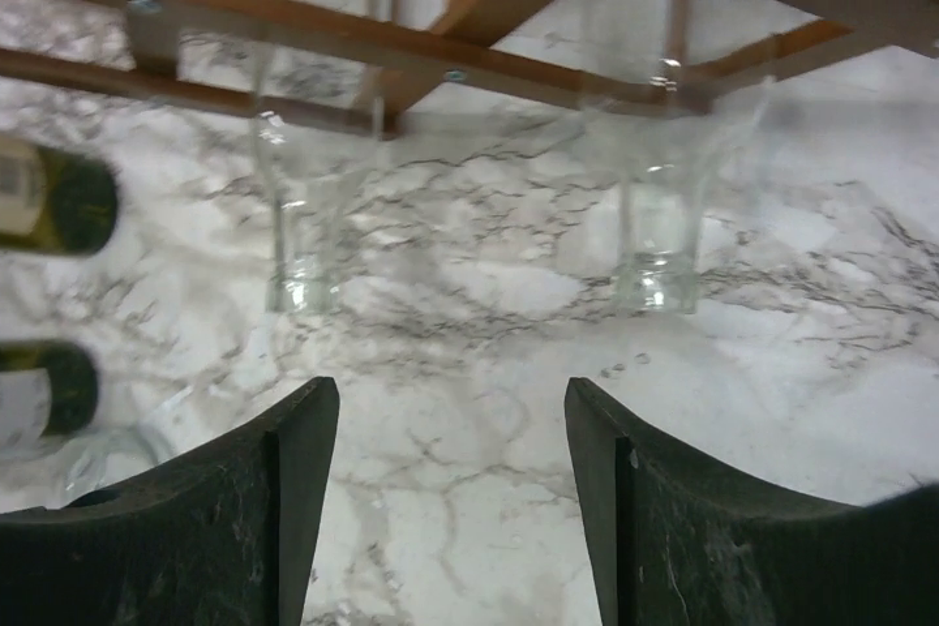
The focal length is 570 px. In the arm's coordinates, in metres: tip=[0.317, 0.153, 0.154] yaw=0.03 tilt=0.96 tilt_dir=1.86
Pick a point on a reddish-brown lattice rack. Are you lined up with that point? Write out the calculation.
Reddish-brown lattice rack: at (933, 26)
Going straight down, the gripper lands at: (563, 365)
Gap right in the picture ≈ 0.124 m
Gap up in the picture ≈ 0.098 m
Picture right, in the arm's axes = (cos(yaw), sin(yaw)) = (cos(0.03), sin(0.03)) = (1.000, 0.030)
Picture up, in the arm's axes = (-sin(yaw), cos(yaw)) = (-0.030, 1.000)
Move = gap right × picture right + gap up × picture up = 0.124 × (1.000, 0.030) + 0.098 × (-0.030, 1.000) = (0.121, 0.102) m
Goal = tip + move = (0.317, 0.153) + (0.121, 0.102) = (0.438, 0.255) m
Distance to move = √(0.121² + 0.102²) = 0.158 m
Lined up (within 0.02 m)? 0.158 ≥ 0.02, so no
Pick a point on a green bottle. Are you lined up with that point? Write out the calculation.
Green bottle: at (16, 194)
Going straight down, the gripper lands at: (563, 365)
Gap right in the picture ≈ -0.307 m
Gap up in the picture ≈ 0.100 m
Picture right, in the arm's axes = (cos(yaw), sin(yaw)) = (cos(0.03), sin(0.03)) = (1.000, 0.030)
Picture up, in the arm's axes = (-sin(yaw), cos(yaw)) = (-0.030, 1.000)
Move = gap right × picture right + gap up × picture up = -0.307 × (1.000, 0.030) + 0.100 × (-0.030, 1.000) = (-0.310, 0.091) m
Goal = tip + move = (0.317, 0.153) + (-0.310, 0.091) = (0.007, 0.244) m
Distance to move = √((-0.310)² + 0.091²) = 0.323 m
Lined up (within 0.02 m)? 0.323 ≥ 0.02, so no
